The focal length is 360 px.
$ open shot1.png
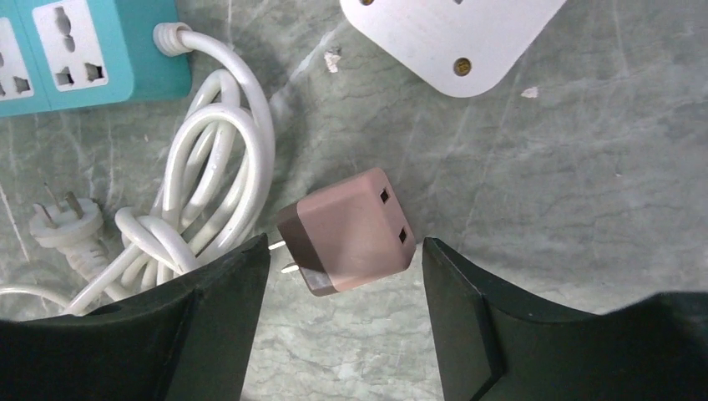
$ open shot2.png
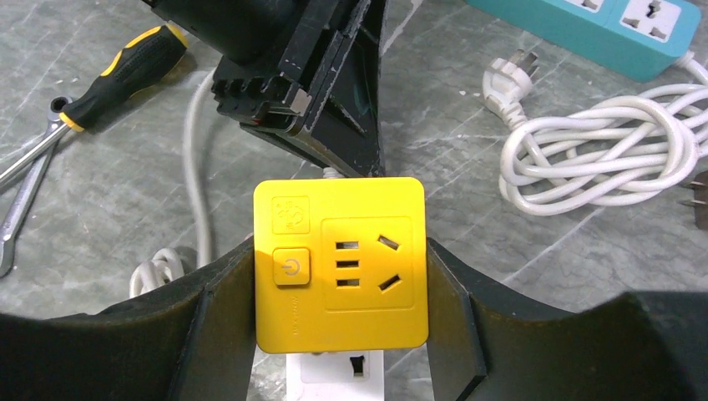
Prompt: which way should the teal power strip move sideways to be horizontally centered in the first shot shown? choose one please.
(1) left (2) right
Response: 2

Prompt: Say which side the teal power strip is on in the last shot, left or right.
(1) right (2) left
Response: 1

